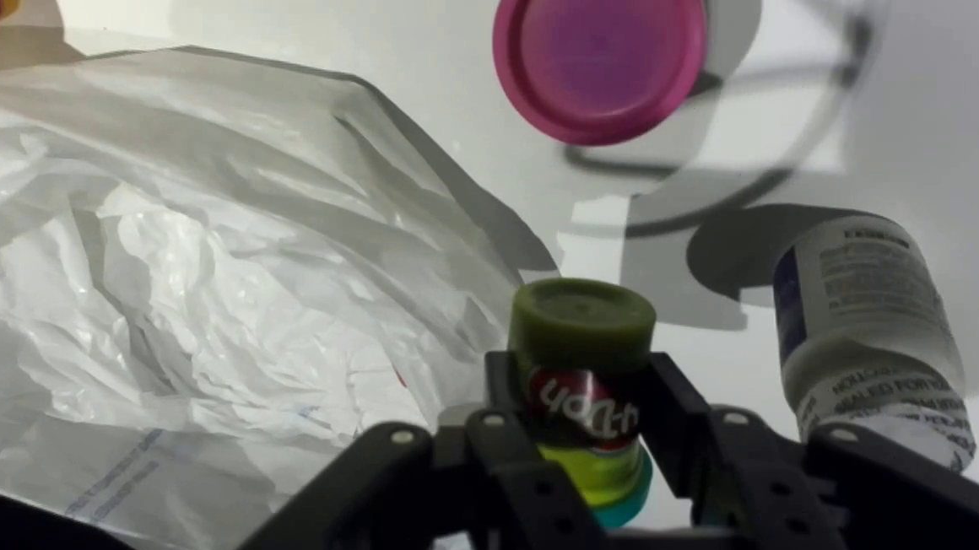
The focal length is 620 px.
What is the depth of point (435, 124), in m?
0.241
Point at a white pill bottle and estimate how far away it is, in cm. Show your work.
Location: (871, 363)
Edge pixels: (782, 364), (951, 335)
Span in pixels = √((951 − 782)² + (364 − 335)²) = 171 px
True span ≈ 4.8 cm
Distance from the camera = focal length × true span ÷ span in pixels = 620 × 4.8 ÷ 171 = 17.4 cm
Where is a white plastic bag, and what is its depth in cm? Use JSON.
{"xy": [207, 250], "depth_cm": 31.9}
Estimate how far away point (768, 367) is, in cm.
27.5
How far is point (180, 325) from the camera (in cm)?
37.3
